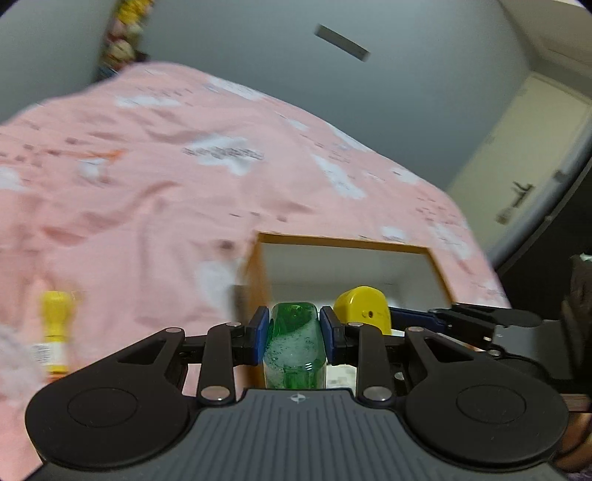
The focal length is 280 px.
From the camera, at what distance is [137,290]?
279 mm

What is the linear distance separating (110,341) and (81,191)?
0.759ft

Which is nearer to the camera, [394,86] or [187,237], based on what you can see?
[187,237]

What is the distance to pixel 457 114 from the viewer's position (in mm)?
1941

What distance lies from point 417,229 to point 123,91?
40.15 inches

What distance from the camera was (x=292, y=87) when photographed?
1795 mm

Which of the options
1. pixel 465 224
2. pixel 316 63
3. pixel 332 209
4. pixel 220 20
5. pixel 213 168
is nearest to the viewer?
pixel 213 168

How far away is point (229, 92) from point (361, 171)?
603 millimetres

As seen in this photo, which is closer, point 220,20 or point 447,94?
point 220,20

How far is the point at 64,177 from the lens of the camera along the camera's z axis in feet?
0.993

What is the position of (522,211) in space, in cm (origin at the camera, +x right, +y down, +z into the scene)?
(180.8, -29.3, 166.0)

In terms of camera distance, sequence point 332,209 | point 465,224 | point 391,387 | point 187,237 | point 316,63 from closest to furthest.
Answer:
point 391,387 < point 187,237 < point 332,209 < point 465,224 < point 316,63

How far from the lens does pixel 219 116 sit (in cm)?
60.1

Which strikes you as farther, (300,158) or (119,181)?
(300,158)

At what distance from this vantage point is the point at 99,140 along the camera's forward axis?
0.408 metres

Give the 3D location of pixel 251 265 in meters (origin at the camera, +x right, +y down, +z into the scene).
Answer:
(-0.055, 0.021, 0.327)

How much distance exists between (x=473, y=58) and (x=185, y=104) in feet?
7.814

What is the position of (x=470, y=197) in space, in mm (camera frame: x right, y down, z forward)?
(1617, -470, 2193)

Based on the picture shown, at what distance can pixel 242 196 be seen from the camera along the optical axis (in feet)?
1.756

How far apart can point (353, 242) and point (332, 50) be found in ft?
6.219

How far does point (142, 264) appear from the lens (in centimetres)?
29.8

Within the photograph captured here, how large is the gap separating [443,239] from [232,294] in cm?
85.2

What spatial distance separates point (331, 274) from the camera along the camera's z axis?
42.0cm
